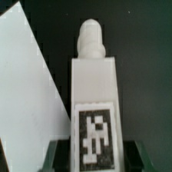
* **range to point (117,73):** 12 cm.
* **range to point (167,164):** 10 cm.
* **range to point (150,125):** 10 cm.
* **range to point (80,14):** 14 cm.
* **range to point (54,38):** 13 cm.
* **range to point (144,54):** 12 cm.
